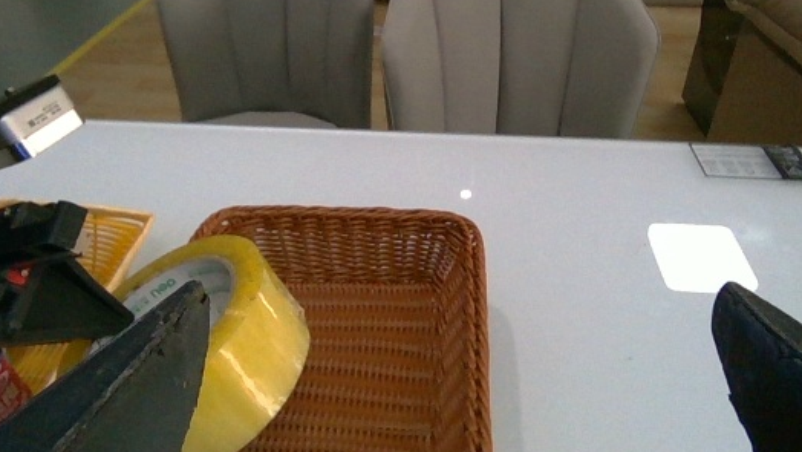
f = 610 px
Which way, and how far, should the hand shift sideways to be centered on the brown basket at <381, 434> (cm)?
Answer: 2.9 left
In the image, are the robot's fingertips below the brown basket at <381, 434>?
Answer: no
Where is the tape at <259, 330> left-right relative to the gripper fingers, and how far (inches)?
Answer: 3.5 left
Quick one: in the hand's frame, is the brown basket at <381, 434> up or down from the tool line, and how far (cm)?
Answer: 31.3 down
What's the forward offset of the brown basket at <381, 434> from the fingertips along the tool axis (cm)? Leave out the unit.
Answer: 20.0
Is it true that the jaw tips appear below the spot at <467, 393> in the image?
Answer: no
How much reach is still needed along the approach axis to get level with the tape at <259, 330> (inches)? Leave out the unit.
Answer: 6.4
